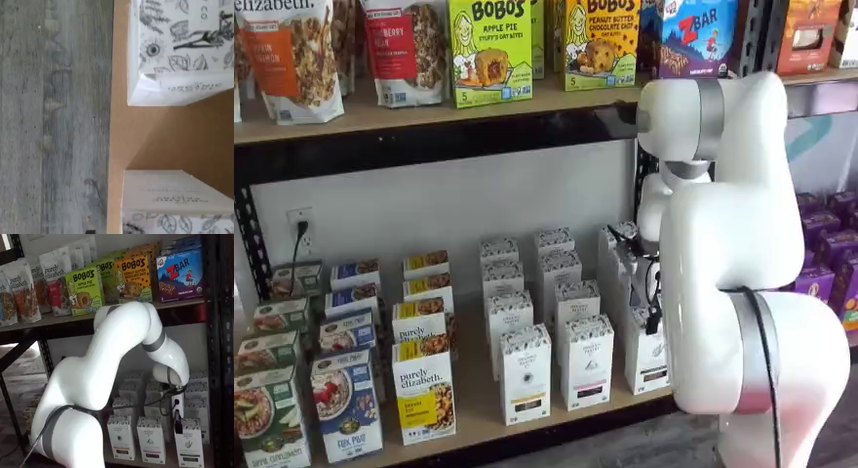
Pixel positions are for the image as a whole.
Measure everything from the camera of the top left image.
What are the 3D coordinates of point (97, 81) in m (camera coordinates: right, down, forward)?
(-0.026, -0.048, 0.404)

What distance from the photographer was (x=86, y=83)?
1.323 feet

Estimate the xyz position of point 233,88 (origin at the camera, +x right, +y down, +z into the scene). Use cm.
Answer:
(12.9, -3.1, 32.6)

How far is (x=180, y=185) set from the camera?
0.214 meters

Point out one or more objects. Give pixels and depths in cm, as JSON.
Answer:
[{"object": "desk", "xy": [179, 132], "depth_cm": 32.6}]

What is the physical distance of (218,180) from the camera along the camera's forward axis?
320 millimetres

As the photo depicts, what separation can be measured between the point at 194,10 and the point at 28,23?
313 mm

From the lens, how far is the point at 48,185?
0.395 meters

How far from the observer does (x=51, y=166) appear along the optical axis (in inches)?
15.59

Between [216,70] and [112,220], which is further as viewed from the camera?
[112,220]

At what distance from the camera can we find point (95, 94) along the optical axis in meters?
0.403

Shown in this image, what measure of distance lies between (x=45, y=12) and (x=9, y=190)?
0.804 feet

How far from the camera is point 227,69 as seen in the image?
0.142 m

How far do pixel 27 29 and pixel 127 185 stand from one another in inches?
11.16

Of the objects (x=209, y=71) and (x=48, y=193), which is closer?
(x=209, y=71)

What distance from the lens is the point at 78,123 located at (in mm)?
400

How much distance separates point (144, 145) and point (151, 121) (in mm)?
29

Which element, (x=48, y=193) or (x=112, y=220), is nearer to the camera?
(x=112, y=220)
